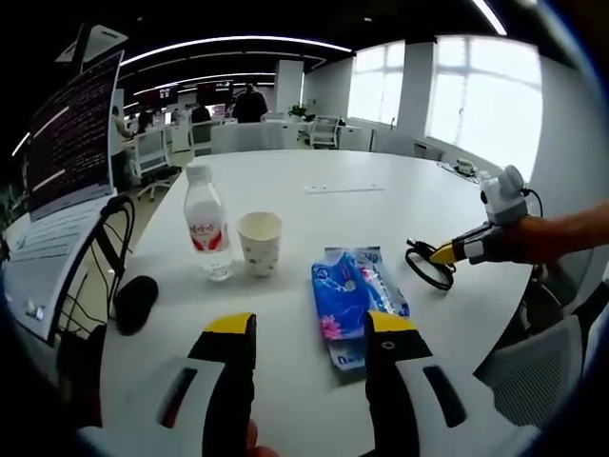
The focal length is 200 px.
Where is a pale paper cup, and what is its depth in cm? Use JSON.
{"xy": [259, 242], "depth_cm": 24.8}
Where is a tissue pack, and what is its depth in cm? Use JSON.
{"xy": [354, 300], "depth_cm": 23.9}
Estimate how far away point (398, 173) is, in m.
0.86
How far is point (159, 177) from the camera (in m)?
2.31
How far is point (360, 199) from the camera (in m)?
0.56
